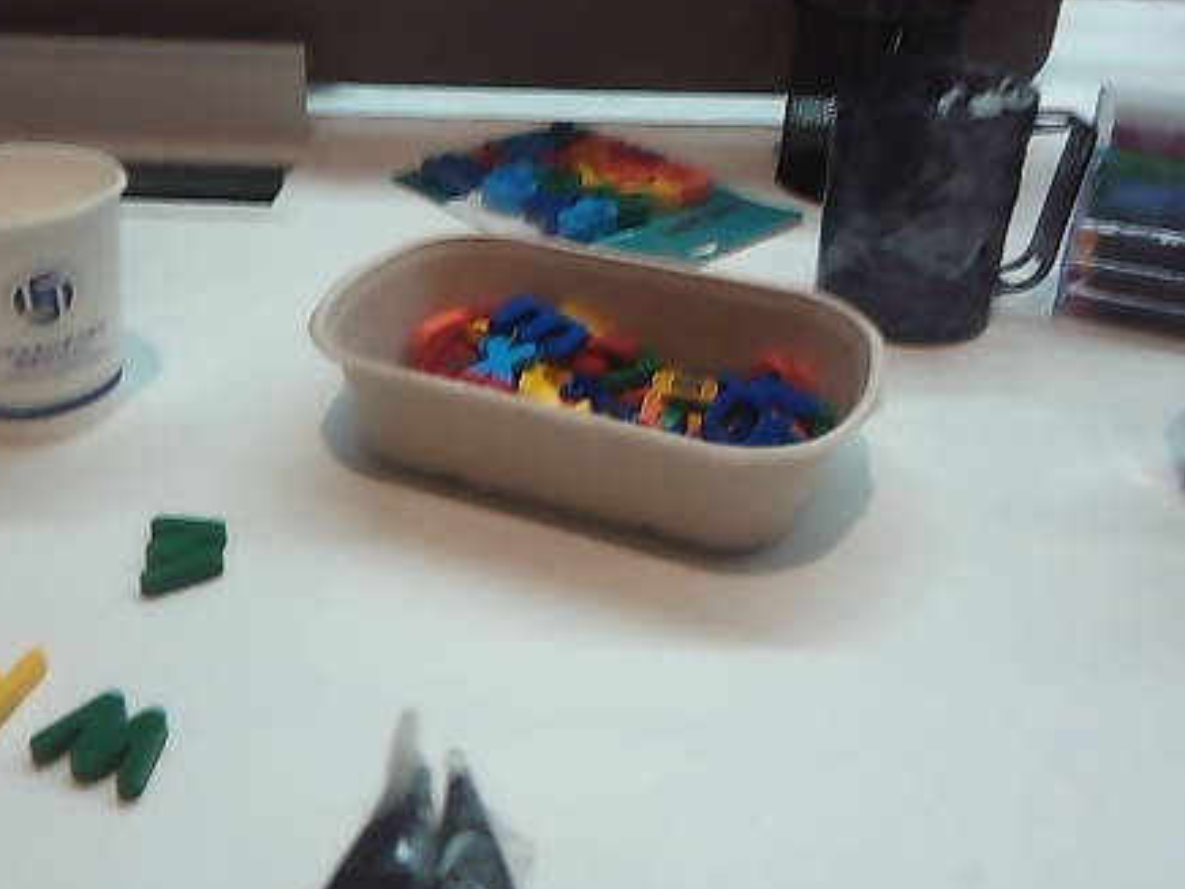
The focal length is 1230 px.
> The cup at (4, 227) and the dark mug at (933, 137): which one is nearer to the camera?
It looks like the cup is nearer.
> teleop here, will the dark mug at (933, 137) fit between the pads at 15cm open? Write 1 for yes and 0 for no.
1
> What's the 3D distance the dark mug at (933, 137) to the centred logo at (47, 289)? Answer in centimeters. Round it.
They're about 32cm apart.
